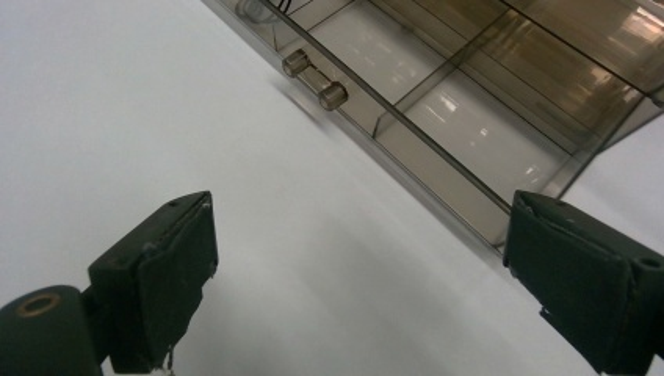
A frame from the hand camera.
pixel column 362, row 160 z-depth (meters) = 0.160
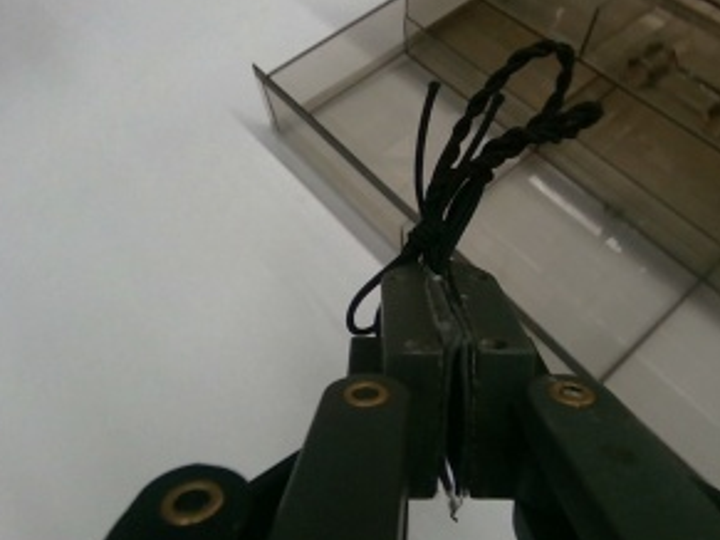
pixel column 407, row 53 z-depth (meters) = 0.229
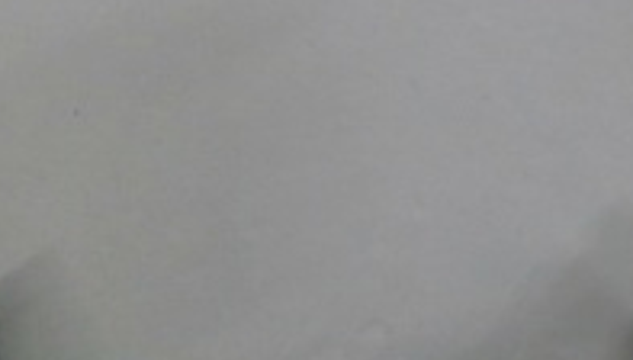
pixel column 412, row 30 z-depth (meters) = 0.123
